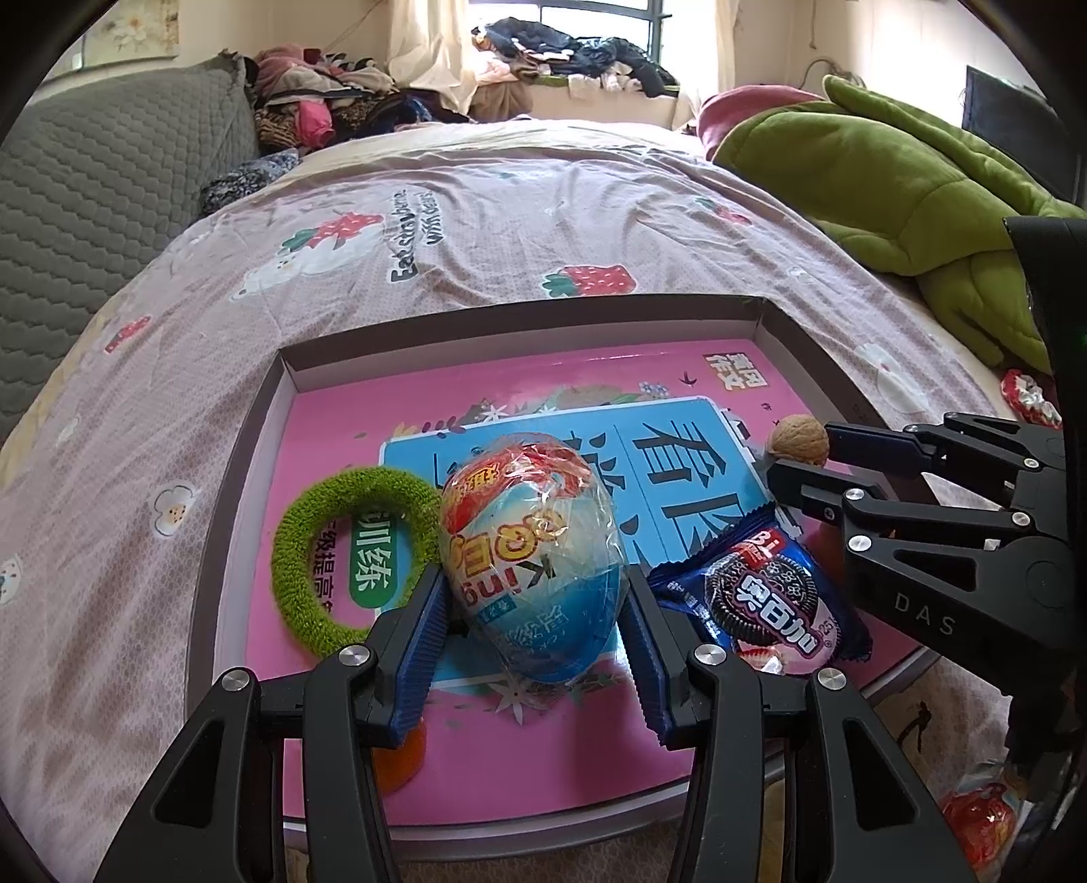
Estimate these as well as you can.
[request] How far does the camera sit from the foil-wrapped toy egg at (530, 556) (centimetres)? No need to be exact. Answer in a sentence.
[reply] The distance between the lens and the foil-wrapped toy egg at (530, 556) is 10 cm.
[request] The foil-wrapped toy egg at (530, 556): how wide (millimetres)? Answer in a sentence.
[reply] Measured across, the foil-wrapped toy egg at (530, 556) comes to 49 mm.
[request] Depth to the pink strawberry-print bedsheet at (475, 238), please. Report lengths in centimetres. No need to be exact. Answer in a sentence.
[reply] The camera is separated from the pink strawberry-print bedsheet at (475, 238) by 33 cm.
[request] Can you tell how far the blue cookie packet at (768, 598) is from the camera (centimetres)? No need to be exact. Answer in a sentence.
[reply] The distance from the camera to the blue cookie packet at (768, 598) is 11 cm.
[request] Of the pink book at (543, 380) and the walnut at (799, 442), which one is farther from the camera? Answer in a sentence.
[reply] Measured from the camera, the farther of the walnut at (799, 442) and the pink book at (543, 380) is the pink book.
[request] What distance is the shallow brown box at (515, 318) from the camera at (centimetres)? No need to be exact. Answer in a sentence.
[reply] Relative to the camera, the shallow brown box at (515, 318) sits at a depth of 22 cm.
